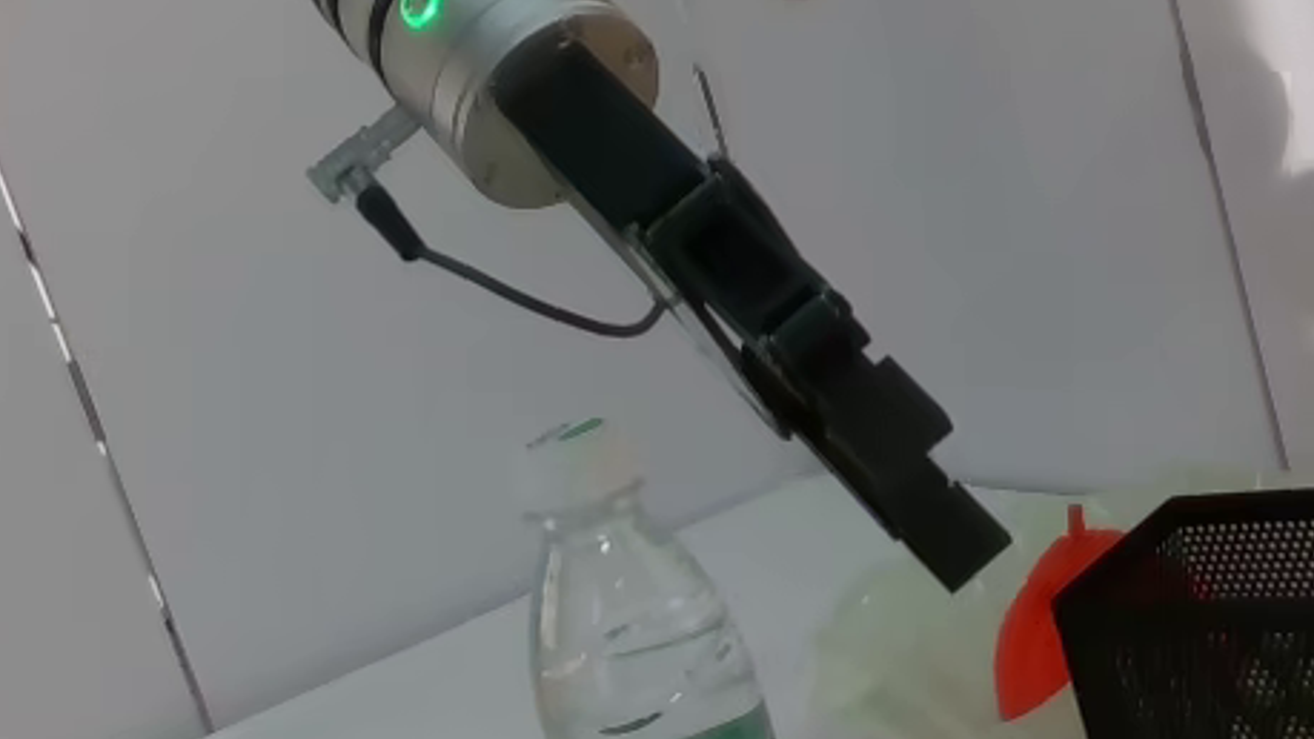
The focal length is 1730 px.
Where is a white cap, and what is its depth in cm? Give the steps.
Pixel: (579, 462)
Edge pixels: (521, 481), (631, 450)
Apparent span = sqrt((631 - 521)**2 + (481 - 450)**2) = 114 px
Physical span ~ 3.0 cm
Distance from the camera = focal length * physical span / apparent span = 1730 * 3.0 / 114 = 45.5 cm
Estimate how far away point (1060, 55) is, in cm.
81.4
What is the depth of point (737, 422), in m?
1.112
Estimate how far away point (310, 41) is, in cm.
97.2
